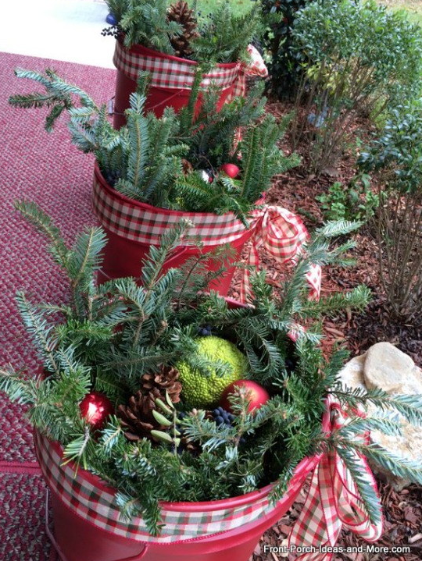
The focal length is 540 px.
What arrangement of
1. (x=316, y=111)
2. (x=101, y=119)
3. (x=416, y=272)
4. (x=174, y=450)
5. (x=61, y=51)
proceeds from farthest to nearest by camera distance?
(x=61, y=51) > (x=316, y=111) > (x=416, y=272) > (x=101, y=119) > (x=174, y=450)

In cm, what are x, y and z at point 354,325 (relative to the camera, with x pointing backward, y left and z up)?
(-224, -59, -19)

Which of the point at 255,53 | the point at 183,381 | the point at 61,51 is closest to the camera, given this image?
the point at 183,381

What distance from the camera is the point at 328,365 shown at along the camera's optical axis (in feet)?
3.28

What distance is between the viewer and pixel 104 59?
168 inches

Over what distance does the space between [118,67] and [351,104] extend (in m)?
1.31

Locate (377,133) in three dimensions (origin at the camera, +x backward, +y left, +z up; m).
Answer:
(-3.69, -1.13, 1.01)

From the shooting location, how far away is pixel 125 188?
1.48 m

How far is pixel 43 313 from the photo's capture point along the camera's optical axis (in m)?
1.03

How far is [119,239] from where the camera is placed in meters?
1.60

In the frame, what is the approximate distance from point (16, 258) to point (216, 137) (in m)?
1.02

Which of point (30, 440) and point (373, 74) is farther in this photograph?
point (373, 74)

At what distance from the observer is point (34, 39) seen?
4.37 metres

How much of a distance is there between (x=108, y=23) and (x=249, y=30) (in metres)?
3.43

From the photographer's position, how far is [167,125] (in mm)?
1459

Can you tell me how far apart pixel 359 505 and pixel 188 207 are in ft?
3.01

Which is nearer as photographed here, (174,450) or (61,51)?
(174,450)

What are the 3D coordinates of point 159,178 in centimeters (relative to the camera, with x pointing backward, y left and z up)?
(-148, 14, 28)

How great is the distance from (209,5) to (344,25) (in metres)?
4.44

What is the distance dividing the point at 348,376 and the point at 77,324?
3.92 feet

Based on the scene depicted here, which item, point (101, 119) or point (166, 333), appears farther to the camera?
point (101, 119)

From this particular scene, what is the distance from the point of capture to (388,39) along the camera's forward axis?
2.61 meters

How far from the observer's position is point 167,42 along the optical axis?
2188 mm
